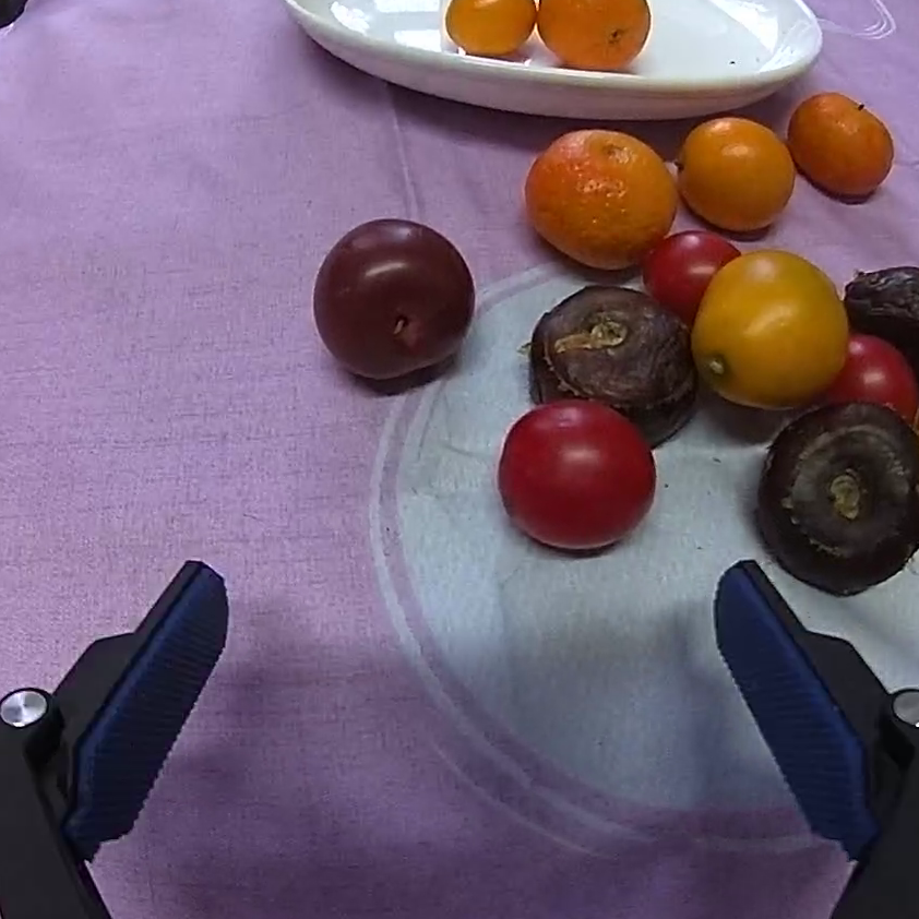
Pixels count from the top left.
Does a 2.8 inches opening suffice to grasp the orange at <597, 193> across its width? Return a boolean.
true
Would the red tomato at <573, 468> go between two walls 3 inches apart? Return a boolean.
true
The red tomato at <573, 468> and the orange at <597, 193>: which is further from the camera?
the orange
Estimate how far the red tomato at <573, 468> lies from the purple cloth at <39, 257> in the physical scene.
around 7.5 inches
